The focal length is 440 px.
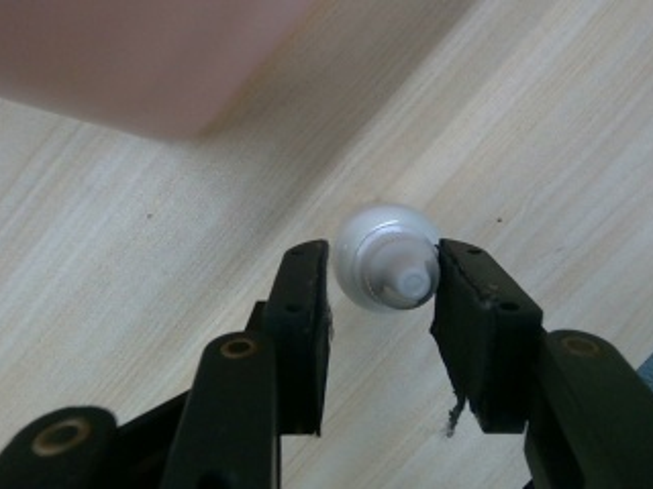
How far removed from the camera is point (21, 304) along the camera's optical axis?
172 mm

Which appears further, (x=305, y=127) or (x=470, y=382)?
(x=305, y=127)

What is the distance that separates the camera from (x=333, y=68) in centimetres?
16.1

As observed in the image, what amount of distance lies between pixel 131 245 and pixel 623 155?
0.621 ft

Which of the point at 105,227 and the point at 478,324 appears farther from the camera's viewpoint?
the point at 105,227

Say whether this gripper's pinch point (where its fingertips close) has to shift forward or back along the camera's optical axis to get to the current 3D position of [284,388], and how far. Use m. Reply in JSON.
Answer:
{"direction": "back", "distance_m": 0.037}

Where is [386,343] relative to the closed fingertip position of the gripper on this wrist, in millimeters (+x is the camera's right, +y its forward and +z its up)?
(9, 59, -31)

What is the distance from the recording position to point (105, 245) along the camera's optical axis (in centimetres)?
16.9

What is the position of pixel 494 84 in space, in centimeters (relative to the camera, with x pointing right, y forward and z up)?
(6.2, 16.0, 5.9)

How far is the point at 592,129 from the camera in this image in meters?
0.162

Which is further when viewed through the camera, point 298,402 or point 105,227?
point 105,227

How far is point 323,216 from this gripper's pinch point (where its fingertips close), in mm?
59

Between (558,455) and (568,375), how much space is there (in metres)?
0.013

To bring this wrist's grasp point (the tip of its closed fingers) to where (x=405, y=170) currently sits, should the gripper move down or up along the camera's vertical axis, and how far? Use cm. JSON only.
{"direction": "up", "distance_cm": 3.5}

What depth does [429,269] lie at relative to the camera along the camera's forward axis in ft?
0.319

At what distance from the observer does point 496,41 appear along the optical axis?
159 millimetres

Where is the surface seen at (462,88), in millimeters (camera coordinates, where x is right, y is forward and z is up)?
(50, 161, 58)

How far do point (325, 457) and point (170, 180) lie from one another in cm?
12.4

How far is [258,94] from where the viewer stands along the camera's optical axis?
0.162 m

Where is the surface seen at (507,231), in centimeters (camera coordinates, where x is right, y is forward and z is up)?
(6.9, 16.7, 0.5)

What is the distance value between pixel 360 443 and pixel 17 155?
169mm

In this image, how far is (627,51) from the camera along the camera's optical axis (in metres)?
0.158

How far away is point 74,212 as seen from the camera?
168 millimetres

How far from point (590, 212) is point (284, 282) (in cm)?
13.6

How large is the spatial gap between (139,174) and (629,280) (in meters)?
0.192
